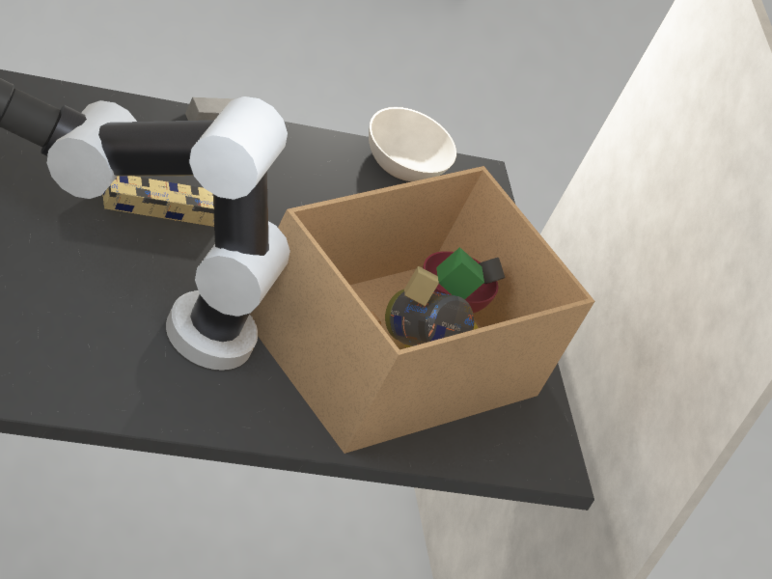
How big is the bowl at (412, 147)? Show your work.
Real size ≈ 15.1 cm
Endpoints: (370, 126), (450, 166)
Size in the image = √((450 − 370)² + (166 − 126)²) = 89 px
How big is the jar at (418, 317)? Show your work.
Real size ≈ 13.9 cm
Endpoints: (385, 316), (472, 321)
Size in the image = √((472 − 385)² + (321 − 316)²) = 87 px
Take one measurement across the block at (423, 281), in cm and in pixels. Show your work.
Real size ≈ 4.7 cm
Endpoints: (413, 299), (429, 272)
Size in the image = √((429 − 413)² + (299 − 272)²) = 31 px
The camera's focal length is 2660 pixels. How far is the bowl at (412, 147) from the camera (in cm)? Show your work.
Depth = focal length × real size ÷ size in the image = 2660 × 15.1 ÷ 89 = 451.3 cm
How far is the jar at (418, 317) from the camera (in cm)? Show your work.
Depth = focal length × real size ÷ size in the image = 2660 × 13.9 ÷ 87 = 425.0 cm
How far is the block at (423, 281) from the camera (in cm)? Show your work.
Depth = focal length × real size ÷ size in the image = 2660 × 4.7 ÷ 31 = 403.3 cm
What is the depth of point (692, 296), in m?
4.19
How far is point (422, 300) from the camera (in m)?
3.99
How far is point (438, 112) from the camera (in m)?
5.99
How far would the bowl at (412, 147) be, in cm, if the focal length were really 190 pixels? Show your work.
Depth = focal length × real size ÷ size in the image = 190 × 15.1 ÷ 89 = 32.2 cm
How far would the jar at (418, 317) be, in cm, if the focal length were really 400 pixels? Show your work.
Depth = focal length × real size ÷ size in the image = 400 × 13.9 ÷ 87 = 63.9 cm
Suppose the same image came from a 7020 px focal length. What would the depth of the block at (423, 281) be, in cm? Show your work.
Depth = focal length × real size ÷ size in the image = 7020 × 4.7 ÷ 31 = 1064.3 cm
